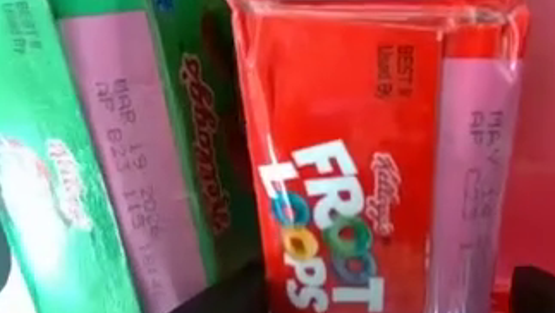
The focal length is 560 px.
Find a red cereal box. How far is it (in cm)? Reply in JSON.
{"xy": [380, 31], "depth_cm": 7.3}
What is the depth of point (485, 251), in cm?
8.3
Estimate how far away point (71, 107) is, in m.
0.083
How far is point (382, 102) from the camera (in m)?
0.075
